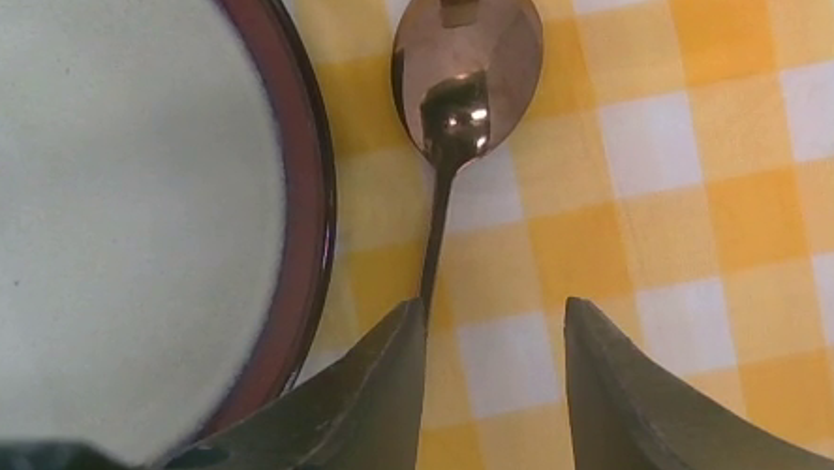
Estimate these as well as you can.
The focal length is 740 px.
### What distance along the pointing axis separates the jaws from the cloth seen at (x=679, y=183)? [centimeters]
5.5 cm

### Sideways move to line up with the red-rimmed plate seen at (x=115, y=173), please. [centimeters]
Left: 10.1 cm

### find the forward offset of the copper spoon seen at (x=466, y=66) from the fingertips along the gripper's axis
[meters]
0.074 m

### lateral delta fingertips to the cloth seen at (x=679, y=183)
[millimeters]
Right: 50 mm

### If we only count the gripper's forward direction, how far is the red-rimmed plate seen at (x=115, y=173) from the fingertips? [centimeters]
5.3 cm

